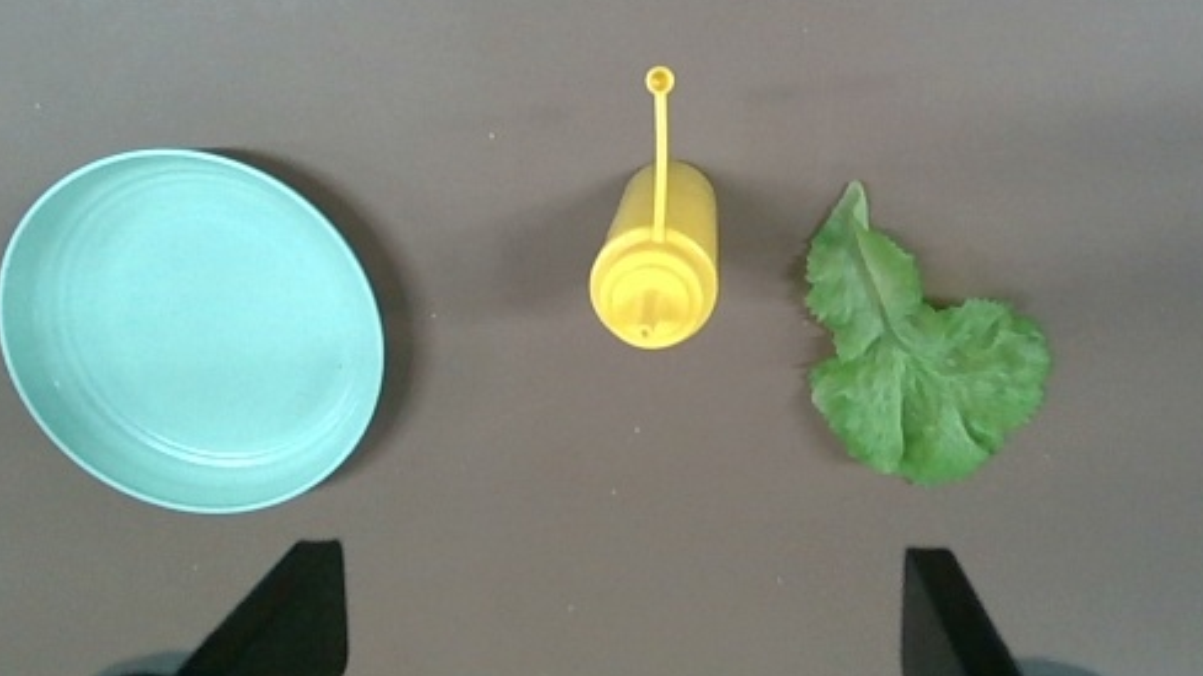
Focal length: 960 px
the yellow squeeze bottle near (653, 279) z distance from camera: 13.4 in
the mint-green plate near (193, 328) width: 7.8 in
